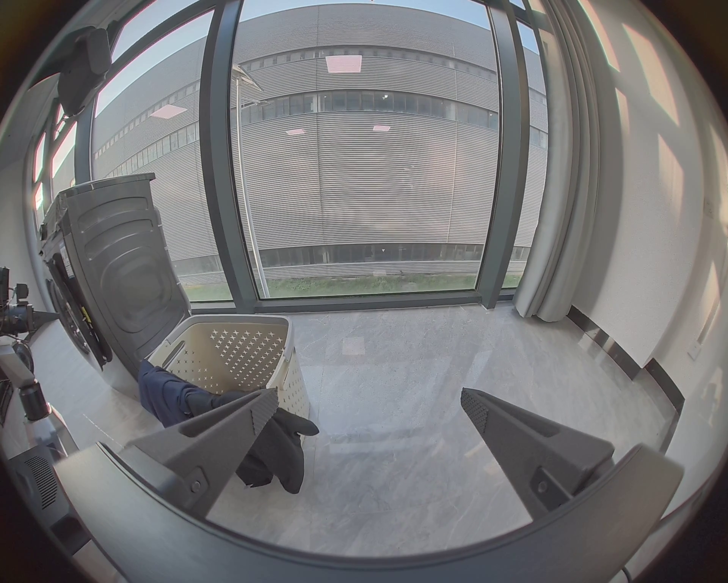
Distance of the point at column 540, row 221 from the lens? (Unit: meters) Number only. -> 0.814
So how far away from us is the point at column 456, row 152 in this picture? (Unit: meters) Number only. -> 0.830
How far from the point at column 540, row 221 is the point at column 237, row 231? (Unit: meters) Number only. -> 1.626
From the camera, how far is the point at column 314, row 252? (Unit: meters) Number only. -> 1.044
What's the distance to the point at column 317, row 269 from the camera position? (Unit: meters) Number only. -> 1.093
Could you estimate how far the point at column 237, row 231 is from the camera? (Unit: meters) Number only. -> 0.914
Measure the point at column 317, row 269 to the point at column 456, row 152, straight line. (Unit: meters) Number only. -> 0.978
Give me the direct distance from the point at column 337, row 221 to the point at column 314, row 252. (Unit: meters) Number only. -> 0.210
